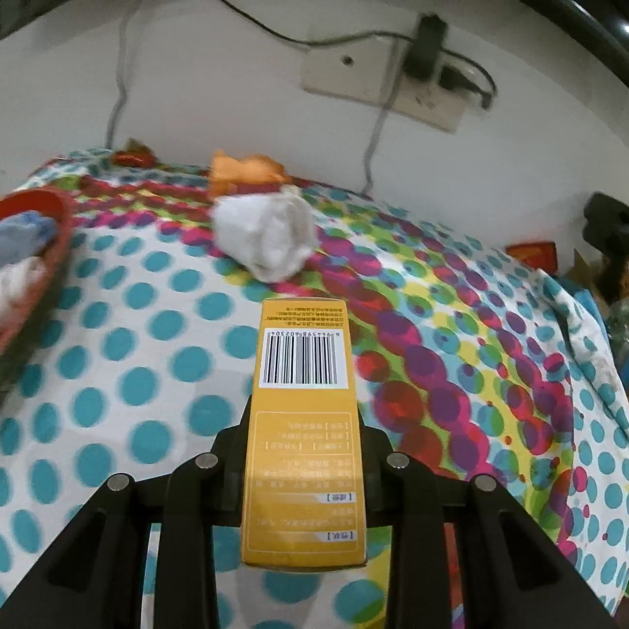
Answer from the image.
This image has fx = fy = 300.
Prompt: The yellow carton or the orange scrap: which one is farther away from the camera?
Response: the orange scrap

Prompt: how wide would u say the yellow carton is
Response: Approximately 2.8 cm.

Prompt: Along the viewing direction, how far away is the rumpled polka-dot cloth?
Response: I'd estimate 14.8 cm.

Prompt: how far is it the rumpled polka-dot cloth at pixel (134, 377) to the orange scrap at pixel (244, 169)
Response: My estimate is 21.0 cm.

